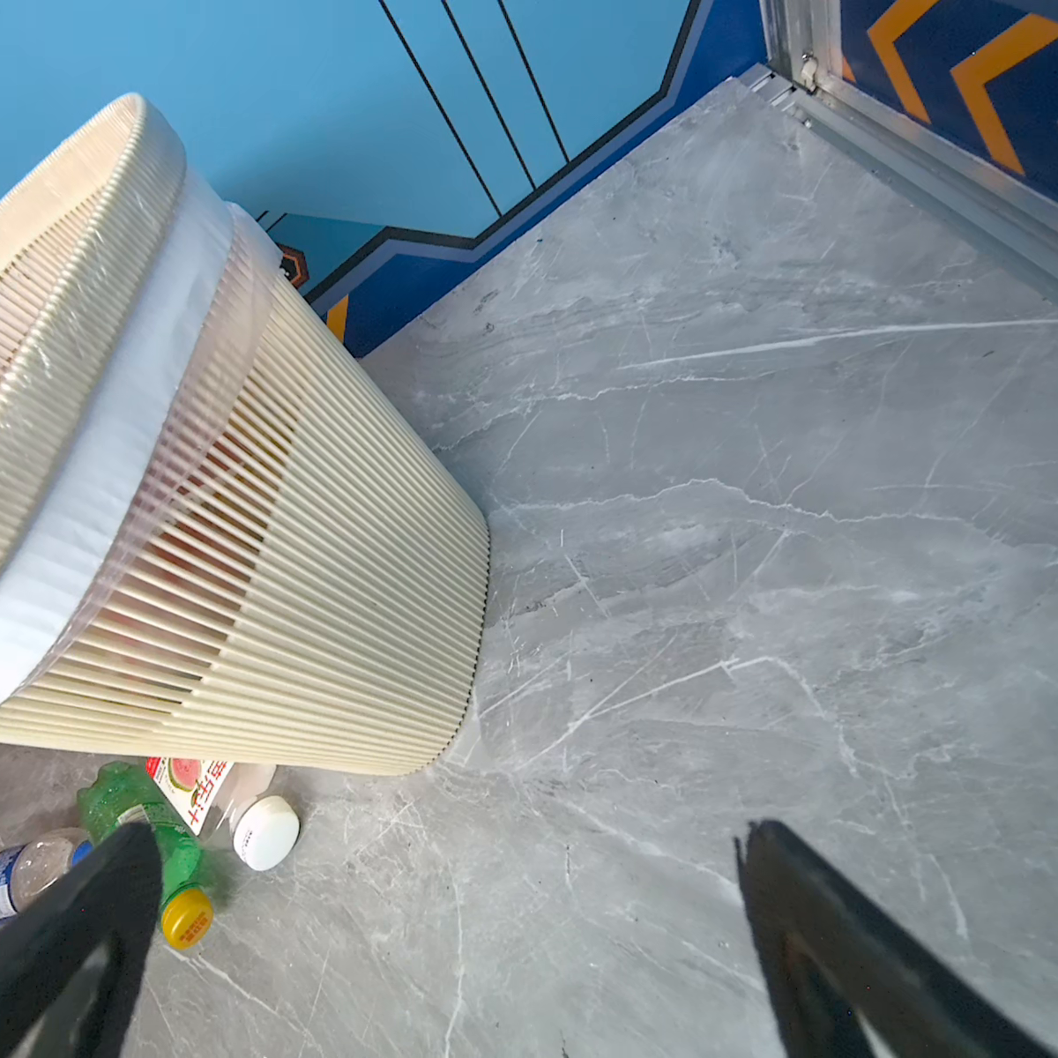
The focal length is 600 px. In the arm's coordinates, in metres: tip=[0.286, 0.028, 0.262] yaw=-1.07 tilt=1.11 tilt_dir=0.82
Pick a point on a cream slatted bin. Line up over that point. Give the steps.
Cream slatted bin: at (118, 531)
Spot straight below the gripper: (730, 878)
Offset right in the picture ≈ -0.117 m
Offset up in the picture ≈ 0.088 m
Picture right, in the arm's axes = (cos(yaw), sin(yaw)) = (cos(-1.07), sin(-1.07)) = (0.480, -0.877)
Picture up, in the arm's axes = (-sin(yaw), cos(yaw)) = (0.877, 0.480)
Move = offset right × picture right + offset up × picture up = -0.117 × (0.480, -0.877) + 0.088 × (0.877, 0.480) = (0.021, 0.145) m
Target = tip + move = (0.286, 0.028) + (0.021, 0.145) = (0.307, 0.173) m
Distance to move = √(0.021² + 0.145²) = 0.147 m
Lined up to begin with (within 0.02 m)? 0.147 ≥ 0.02, so no
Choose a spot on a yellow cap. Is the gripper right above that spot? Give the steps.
Yellow cap: at (189, 912)
Spot straight below the gripper: (730, 878)
Offset right in the picture ≈ -0.330 m
Offset up in the picture ≈ -0.012 m
Picture right, in the arm's axes = (cos(yaw), sin(yaw)) = (cos(-1.07), sin(-1.07)) = (0.480, -0.877)
Picture up, in the arm's axes = (-sin(yaw), cos(yaw)) = (0.877, 0.480)
Move = offset right × picture right + offset up × picture up = -0.330 × (0.480, -0.877) + (-0.012) × (0.877, 0.480) = (-0.169, 0.284) m
Target = tip + move = (0.286, 0.028) + (-0.169, 0.284) = (0.117, 0.312) m
Distance to move = √((-0.169)² + 0.284²) = 0.330 m
Lined up (within 0.02 m)? 0.330 ≥ 0.02, so no
